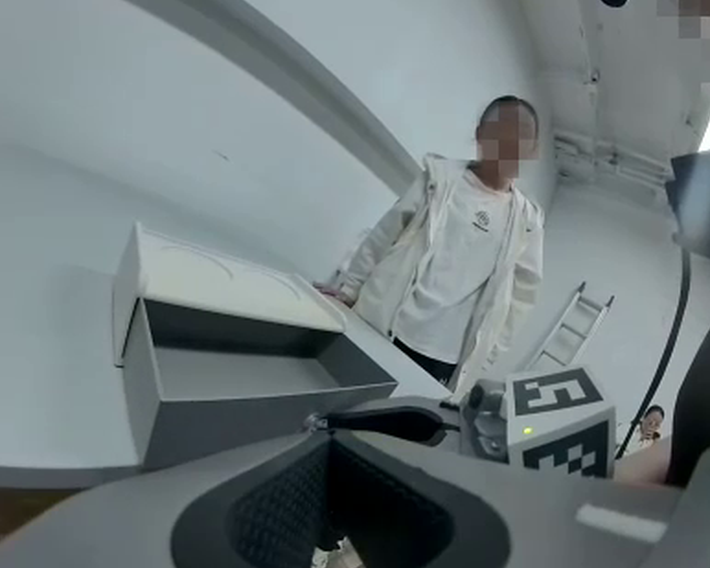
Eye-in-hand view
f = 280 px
How much distance lies between the spot at (565, 454) and the spot at (446, 204), point to point? Measure in millimeters.
Answer:
~671 mm
How much distance lies between the spot at (206, 105) and the spot at (313, 160), point to point? Measure in millimeters.
Answer:
~494 mm
How much distance lies between the spot at (295, 348) and the spot at (236, 348), point to point? Measure in millimeters.
Answer:
~75 mm
distance camera the spot at (446, 204)
Measure in millimeters.
Answer:
~700 mm
